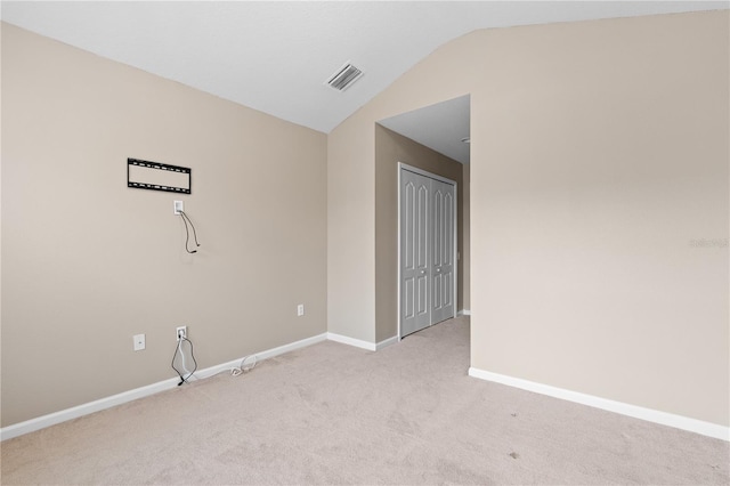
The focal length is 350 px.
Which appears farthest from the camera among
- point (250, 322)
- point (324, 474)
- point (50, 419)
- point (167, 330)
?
point (250, 322)

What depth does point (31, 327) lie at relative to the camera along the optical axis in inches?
85.4

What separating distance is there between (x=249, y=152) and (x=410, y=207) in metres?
1.95

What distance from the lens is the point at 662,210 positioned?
7.36 ft

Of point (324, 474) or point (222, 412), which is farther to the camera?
point (222, 412)

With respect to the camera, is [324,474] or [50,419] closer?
[324,474]

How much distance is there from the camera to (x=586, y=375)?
8.22 feet

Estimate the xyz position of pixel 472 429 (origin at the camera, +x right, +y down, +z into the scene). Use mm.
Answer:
(676, 1169, 2180)

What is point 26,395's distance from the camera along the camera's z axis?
2150mm

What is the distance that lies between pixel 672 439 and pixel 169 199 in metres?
3.79

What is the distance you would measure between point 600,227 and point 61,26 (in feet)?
12.4

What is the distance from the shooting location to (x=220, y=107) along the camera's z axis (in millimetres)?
3111

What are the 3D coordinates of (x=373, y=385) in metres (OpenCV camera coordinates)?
(0.07, 1.16, 2.85)

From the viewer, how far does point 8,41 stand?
2084 millimetres

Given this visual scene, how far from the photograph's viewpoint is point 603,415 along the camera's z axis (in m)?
2.34

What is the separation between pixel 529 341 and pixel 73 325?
3281 millimetres

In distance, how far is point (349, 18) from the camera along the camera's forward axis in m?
2.62

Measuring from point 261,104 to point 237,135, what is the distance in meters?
0.39

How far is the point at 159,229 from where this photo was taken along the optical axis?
272 centimetres

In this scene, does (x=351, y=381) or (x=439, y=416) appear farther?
(x=351, y=381)

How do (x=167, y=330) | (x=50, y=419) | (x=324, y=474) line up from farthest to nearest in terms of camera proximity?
(x=167, y=330)
(x=50, y=419)
(x=324, y=474)

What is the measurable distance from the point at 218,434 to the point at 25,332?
1347mm

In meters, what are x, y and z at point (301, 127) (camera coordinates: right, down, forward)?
(-0.70, -1.27, 3.82)
